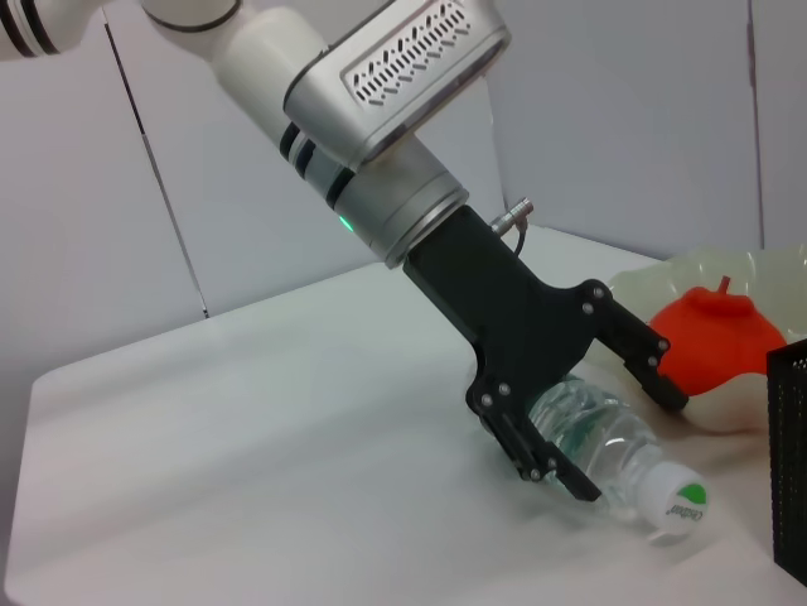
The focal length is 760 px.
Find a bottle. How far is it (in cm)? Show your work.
Position in the image: (586, 422)
Edges: (596, 484), (650, 431)
Apparent size = √((650 - 596)² + (484 - 431)²) = 76 px
True size ≈ 3.9 cm
Distance from the camera = focal length × true size / apparent size = 760 × 3.9 / 76 = 39.0 cm
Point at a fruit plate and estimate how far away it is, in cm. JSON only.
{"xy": [772, 277], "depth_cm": 56.3}
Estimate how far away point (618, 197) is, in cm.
78.4
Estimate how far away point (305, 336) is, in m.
0.761
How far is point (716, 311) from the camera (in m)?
0.477
